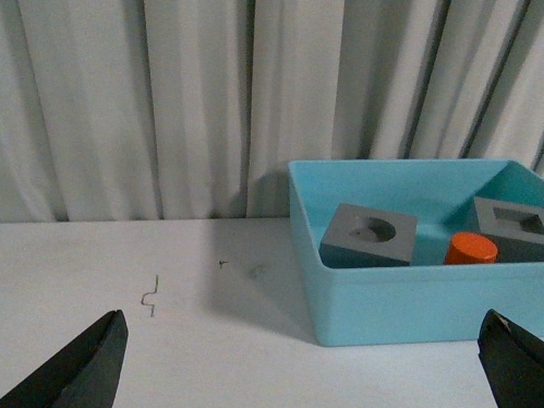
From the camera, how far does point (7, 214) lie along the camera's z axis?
1.953 ft

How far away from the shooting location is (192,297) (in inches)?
19.17

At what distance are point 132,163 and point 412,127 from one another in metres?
0.383

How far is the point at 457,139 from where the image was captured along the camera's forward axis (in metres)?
0.608

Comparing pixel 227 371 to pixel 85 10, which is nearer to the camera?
pixel 227 371

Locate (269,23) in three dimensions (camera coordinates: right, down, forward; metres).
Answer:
(-0.003, -0.198, 0.486)

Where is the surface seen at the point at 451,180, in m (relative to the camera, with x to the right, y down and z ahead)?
(0.248, -0.032, 0.611)

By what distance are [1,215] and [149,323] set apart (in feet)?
1.025

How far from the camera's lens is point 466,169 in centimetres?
60.6

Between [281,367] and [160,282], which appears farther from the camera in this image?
[160,282]

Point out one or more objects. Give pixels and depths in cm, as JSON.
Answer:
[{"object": "round-recess cube", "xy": [370, 235], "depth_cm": 47.7}, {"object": "blue box", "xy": [430, 304], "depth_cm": 40.2}]

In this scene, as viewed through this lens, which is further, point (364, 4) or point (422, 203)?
point (422, 203)

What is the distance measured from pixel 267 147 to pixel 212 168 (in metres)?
0.082

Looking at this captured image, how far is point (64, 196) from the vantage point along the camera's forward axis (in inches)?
23.26

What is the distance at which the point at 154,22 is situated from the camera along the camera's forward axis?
0.479 m

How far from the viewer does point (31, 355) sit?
0.405m

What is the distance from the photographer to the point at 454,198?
62.4 centimetres

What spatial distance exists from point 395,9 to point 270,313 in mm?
375
